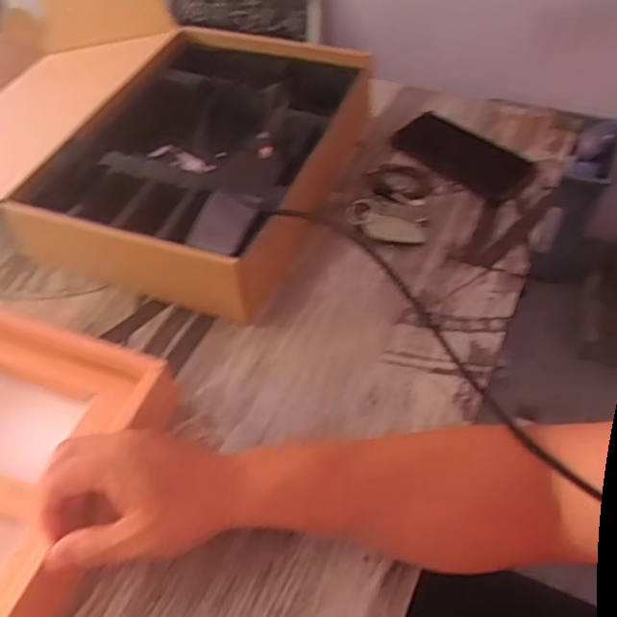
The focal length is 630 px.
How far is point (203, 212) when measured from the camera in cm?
59.6

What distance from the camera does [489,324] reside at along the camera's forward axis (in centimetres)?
57.9

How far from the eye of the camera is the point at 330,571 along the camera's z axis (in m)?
0.453

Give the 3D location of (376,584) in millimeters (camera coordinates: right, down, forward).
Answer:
(47, 194, 440)

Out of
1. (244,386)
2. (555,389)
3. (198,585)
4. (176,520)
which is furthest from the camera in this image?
(555,389)

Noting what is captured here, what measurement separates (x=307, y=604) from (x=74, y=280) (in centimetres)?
39.5

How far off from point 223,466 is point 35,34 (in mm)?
793

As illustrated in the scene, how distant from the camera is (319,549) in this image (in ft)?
1.505

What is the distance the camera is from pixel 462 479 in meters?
0.417

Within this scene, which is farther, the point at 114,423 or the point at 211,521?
the point at 114,423

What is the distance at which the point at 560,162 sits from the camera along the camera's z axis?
72.6 centimetres

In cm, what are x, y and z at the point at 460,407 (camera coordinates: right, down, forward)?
(12.7, 8.3, 52.5)

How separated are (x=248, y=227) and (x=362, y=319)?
138 mm

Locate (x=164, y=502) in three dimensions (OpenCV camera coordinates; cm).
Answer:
(-9.0, 12.2, 39.5)

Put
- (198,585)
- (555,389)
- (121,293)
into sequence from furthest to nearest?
(555,389) → (121,293) → (198,585)

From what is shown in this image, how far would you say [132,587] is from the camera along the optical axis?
1.450ft

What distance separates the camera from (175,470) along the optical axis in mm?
402

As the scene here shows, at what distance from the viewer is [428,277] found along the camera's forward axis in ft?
2.033

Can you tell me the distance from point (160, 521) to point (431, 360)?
273mm

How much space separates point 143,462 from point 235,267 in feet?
0.636

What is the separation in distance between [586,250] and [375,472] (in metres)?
1.203

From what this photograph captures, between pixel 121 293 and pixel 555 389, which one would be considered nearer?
pixel 121 293

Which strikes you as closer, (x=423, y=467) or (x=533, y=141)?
(x=423, y=467)
